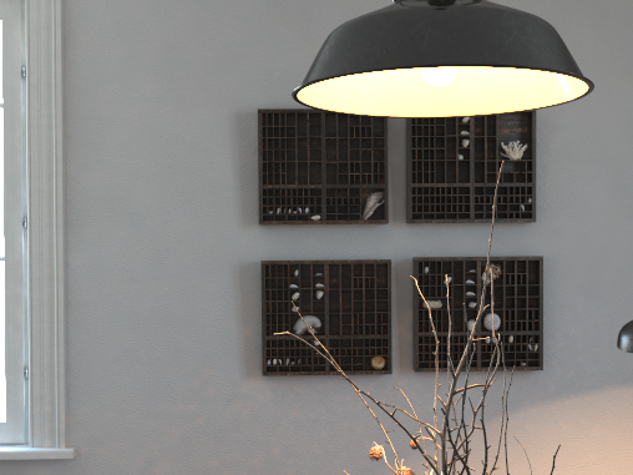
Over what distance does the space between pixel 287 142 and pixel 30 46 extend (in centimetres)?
98

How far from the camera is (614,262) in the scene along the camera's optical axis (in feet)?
13.3

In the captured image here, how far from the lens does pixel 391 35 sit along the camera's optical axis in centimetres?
168

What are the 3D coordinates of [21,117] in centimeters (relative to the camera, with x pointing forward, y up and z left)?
(407, 44, 108)

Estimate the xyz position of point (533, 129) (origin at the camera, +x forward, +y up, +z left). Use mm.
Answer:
(3999, 390, -785)

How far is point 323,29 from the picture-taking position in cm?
407

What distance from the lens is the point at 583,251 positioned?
4.06m

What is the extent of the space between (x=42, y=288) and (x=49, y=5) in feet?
3.34

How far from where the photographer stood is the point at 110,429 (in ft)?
13.1

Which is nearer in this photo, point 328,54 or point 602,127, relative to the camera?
point 328,54

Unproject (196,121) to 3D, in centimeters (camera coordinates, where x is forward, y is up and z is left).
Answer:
(404, 42, 44)

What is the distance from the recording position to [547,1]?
13.4 feet

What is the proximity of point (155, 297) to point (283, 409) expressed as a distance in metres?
0.62

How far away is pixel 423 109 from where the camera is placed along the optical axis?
6.92 ft

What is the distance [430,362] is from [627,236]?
2.85 ft

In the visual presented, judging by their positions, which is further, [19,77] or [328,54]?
[19,77]

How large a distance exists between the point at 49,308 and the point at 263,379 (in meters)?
0.81

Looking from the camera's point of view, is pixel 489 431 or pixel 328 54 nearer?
pixel 328 54

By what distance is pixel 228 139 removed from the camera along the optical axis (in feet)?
13.3

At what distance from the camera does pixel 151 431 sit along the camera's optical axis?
13.1 feet

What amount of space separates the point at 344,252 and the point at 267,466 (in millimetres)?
830
